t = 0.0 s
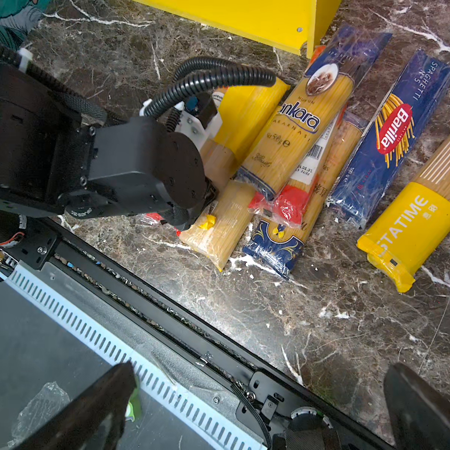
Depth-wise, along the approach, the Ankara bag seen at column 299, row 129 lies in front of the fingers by 31cm.
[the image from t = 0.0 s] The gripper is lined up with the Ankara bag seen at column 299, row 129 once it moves 6cm right and 5cm up.
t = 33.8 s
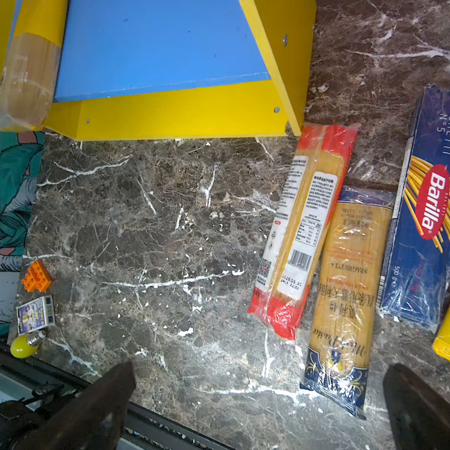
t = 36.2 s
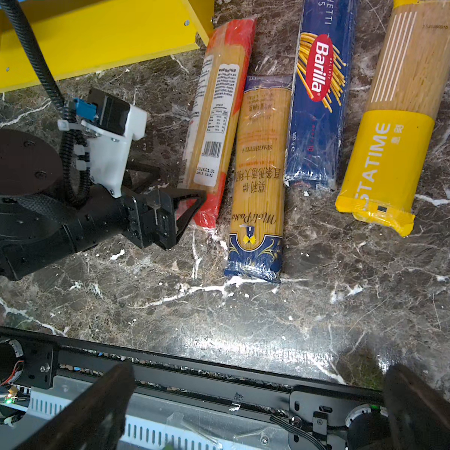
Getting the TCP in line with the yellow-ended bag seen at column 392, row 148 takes 16cm right and 4cm up.
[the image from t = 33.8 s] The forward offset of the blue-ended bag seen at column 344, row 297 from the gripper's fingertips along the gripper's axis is 19cm.
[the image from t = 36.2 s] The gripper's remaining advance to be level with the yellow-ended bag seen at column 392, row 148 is 24cm.
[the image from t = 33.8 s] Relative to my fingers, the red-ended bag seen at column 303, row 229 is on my right.
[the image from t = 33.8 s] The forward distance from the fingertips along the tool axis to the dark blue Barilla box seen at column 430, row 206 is 21cm.
